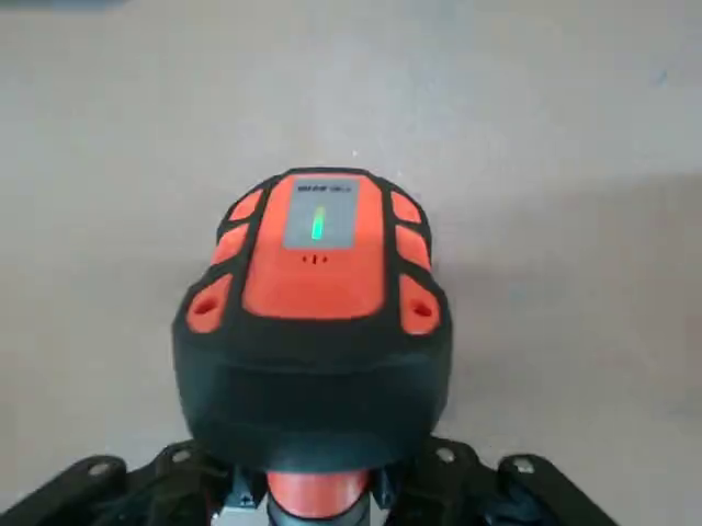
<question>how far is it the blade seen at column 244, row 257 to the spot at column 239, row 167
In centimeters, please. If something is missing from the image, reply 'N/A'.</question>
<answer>N/A</answer>
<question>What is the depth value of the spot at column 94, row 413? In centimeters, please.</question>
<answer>23.6 centimeters</answer>
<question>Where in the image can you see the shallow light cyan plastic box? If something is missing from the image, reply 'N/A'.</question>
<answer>N/A</answer>
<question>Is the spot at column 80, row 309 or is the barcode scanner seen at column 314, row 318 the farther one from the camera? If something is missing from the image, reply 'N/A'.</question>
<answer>The spot at column 80, row 309</answer>
